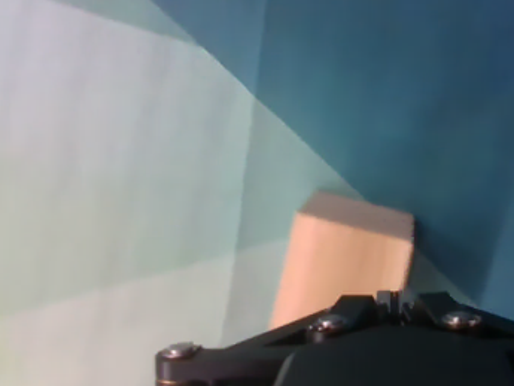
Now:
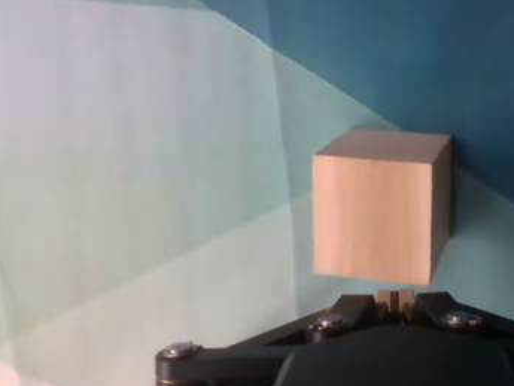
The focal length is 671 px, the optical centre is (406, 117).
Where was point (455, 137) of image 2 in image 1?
[417, 217]
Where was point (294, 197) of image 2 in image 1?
[242, 248]
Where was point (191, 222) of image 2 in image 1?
[119, 255]
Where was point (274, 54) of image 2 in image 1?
[256, 103]
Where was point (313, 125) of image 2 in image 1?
[278, 179]
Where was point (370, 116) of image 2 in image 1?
[338, 183]
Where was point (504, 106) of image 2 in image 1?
[467, 196]
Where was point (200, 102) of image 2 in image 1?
[163, 133]
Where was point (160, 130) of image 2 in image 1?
[109, 154]
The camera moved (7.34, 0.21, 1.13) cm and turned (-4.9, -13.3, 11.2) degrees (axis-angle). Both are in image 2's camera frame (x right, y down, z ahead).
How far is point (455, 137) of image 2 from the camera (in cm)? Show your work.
Match in image 1: (417, 217)
Lens distortion: small
Without the rotation = (417, 217) rotated by (4.9, 13.3, -11.2) degrees = (589, 142)
Disparity in x = 589 − 455 = 134 px
Pixels from centre = 589 − 406 = 183 px
Depth = (focal length × move right − pixels from centre × move ahead) / disparity = (671 × 7.34 − 183 × 1.13) / 134 = (4925.14 − 206.79) / 134 = 4718.35 / 134 = 35.2 cm
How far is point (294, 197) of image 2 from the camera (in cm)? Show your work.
Match in image 1: (242, 248)
Lens distortion: small
Without the rotation = (242, 248) rotated by (4.9, 13.3, -11.2) degrees = (423, 200)
Disparity in x = 423 − 294 = 129 px
Pixels from centre = 423 − 406 = 17 px
Depth = (focal length × move right − pixels from centre × move ahead) / disparity = (671 × 7.34 − 17 × 1.13) / 129 = (4925.14 − 19.21) / 129 = 4905.93 / 129 = 38.0 cm
